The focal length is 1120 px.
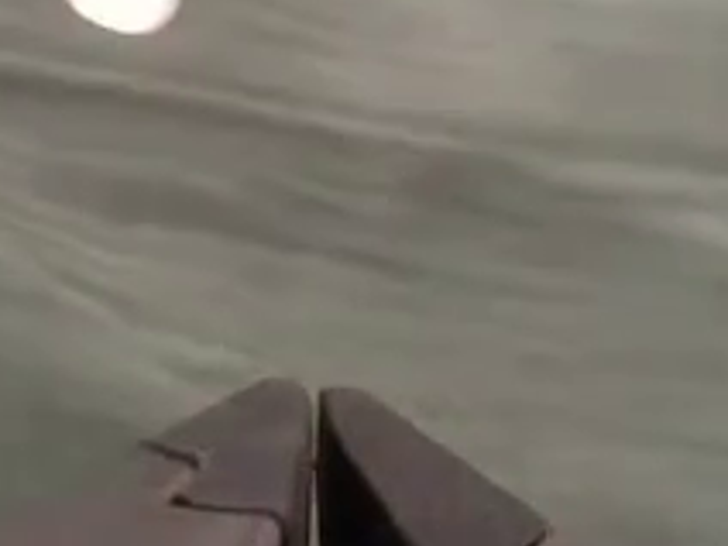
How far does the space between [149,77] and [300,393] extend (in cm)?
5.7

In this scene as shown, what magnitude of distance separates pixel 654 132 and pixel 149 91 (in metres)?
0.071

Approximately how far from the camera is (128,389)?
129 mm

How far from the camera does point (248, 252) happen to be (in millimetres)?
142

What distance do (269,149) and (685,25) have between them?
0.068 meters

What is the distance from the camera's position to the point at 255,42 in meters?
0.147

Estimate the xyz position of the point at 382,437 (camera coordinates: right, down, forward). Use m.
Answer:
(0.001, 0.013, 0.092)

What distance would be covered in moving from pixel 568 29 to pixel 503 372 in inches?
2.04

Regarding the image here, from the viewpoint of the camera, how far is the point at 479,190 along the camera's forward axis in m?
0.152

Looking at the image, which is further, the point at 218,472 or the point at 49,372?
the point at 49,372

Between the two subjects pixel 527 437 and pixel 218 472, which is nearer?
pixel 218 472

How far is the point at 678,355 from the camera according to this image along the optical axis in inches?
6.17

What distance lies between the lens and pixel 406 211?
149 millimetres

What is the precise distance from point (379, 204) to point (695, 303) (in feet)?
0.151

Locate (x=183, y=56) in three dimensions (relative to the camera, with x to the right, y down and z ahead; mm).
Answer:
(-24, -28, 144)

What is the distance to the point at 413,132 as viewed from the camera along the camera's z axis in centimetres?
15.0

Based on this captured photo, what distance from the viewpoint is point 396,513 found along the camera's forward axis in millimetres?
78

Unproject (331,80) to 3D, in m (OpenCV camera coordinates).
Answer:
(-0.005, -0.026, 0.149)

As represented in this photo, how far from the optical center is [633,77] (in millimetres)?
166

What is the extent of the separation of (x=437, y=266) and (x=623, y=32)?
0.048 metres
